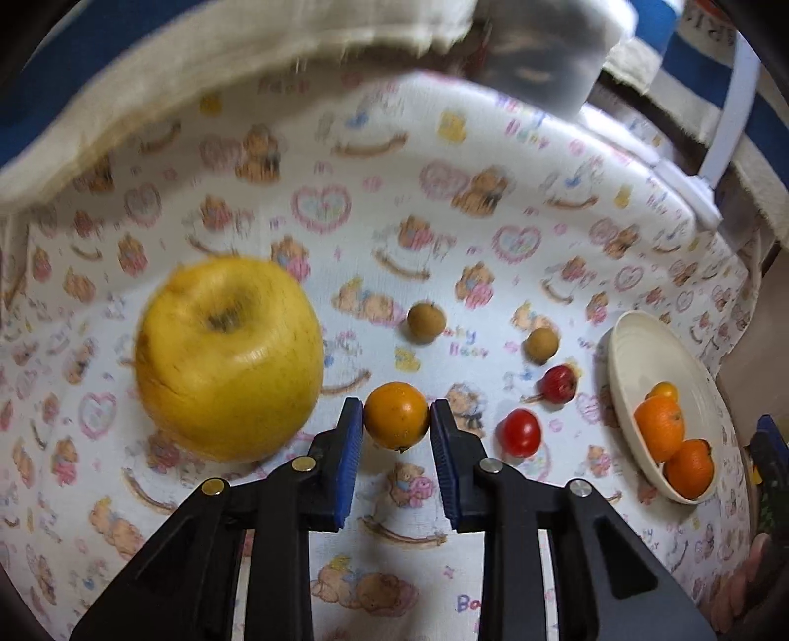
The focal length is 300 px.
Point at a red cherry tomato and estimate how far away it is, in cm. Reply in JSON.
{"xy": [520, 433], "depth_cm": 14.6}
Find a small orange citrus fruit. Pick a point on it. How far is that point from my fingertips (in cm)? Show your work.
Where the fingertips would meet: at (392, 408), depth: about 13.1 cm
Small orange citrus fruit: at (396, 415), depth: about 11.4 cm
Forward = object depth - fingertip depth = 11.4 - 13.1 = -1.7 cm
Right of the fingertips: about 0.2 cm
Down from the fingertips: about -0.1 cm
Total distance = sqrt(forward^2 + right^2 + down^2) = sqrt((-1.7)^2 + 0.2^2 + (-0.1)^2) = 1.7 cm
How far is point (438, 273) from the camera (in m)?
0.210
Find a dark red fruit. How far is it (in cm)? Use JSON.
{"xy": [558, 383], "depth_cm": 17.0}
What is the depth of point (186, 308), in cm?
9.0
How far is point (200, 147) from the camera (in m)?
0.127
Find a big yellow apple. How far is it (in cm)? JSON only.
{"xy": [230, 357], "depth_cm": 8.9}
